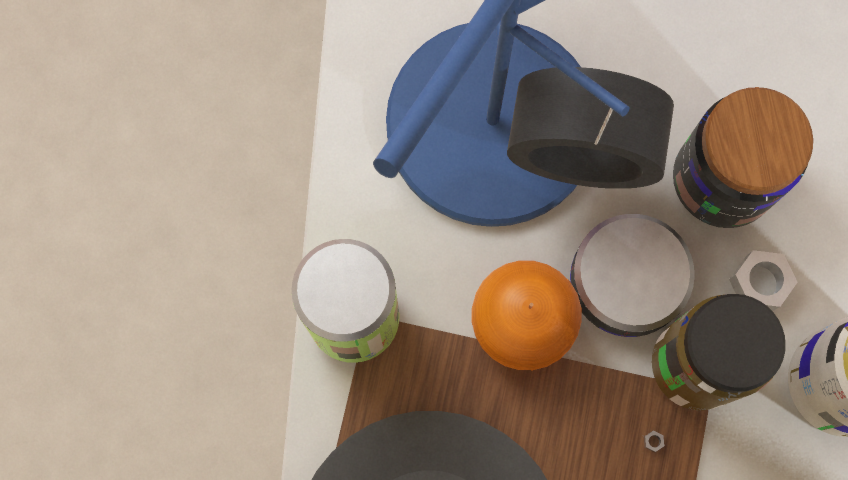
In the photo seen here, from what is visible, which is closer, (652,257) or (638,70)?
(652,257)

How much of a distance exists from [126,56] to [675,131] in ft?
3.008

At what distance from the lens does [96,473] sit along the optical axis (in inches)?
60.88

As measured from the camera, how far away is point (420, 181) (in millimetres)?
937

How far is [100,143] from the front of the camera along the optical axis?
1.634 metres

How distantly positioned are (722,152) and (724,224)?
9.6cm

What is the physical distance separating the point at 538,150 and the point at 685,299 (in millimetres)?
150

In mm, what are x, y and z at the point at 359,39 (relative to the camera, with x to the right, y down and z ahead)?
(-49, -152, 975)

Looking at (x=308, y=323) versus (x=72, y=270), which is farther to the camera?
(x=72, y=270)

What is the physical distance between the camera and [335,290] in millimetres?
808

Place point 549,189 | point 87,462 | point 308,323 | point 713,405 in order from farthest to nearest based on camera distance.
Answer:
point 87,462
point 549,189
point 713,405
point 308,323

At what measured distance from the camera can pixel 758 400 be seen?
917 millimetres

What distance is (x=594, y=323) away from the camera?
920mm

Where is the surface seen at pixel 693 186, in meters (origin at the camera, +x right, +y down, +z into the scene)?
(0.189, -0.037, 0.897)

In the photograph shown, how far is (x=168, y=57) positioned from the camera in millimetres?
1658

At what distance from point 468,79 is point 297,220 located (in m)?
0.692

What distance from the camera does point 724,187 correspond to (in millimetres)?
859
